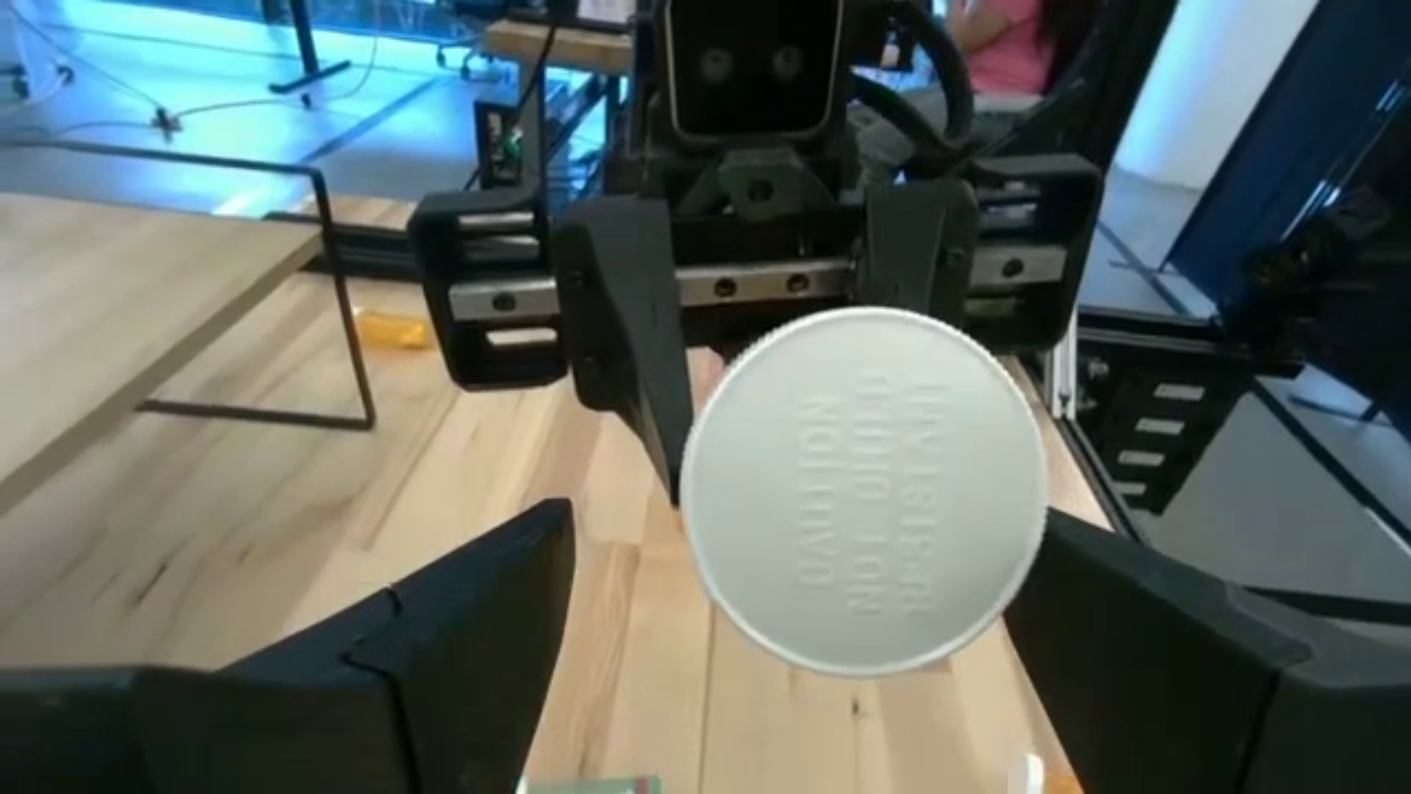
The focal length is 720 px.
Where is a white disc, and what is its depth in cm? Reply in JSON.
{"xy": [865, 484], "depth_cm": 8.3}
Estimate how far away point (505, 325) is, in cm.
19.8
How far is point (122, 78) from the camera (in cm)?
351.7
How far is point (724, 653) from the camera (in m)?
0.382
